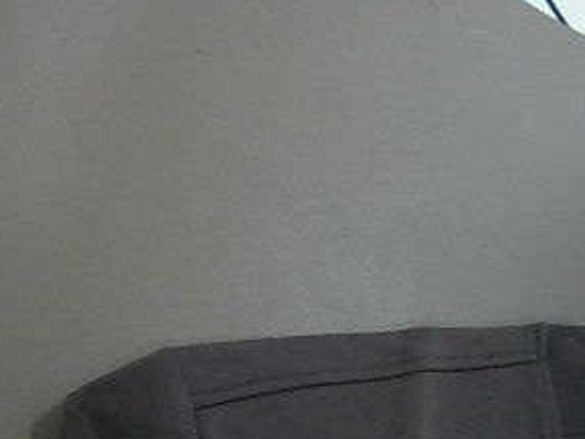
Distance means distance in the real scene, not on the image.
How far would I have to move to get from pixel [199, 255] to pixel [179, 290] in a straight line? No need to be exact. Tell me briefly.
From pixel [199, 255] to pixel [179, 290] it is 14mm.
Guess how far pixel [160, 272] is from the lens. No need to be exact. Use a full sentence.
Relative to the camera, pixel [160, 272] sits at a depth of 267mm.
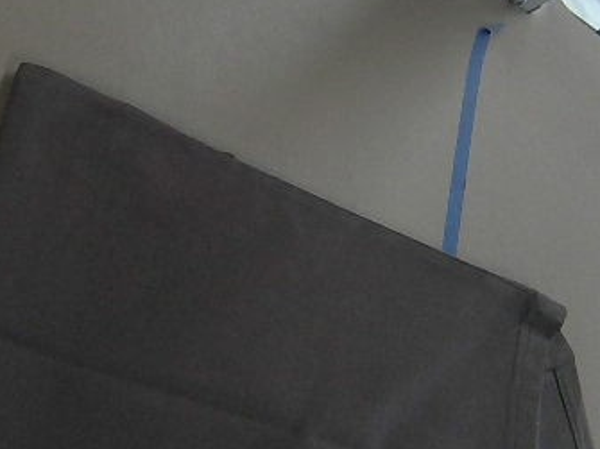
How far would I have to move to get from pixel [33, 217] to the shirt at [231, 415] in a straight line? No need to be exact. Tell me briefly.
From pixel [33, 217] to the shirt at [231, 415] it is 114mm.
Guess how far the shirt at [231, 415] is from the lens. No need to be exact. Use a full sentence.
Relative to the camera, the shirt at [231, 415] sits at a depth of 344mm.
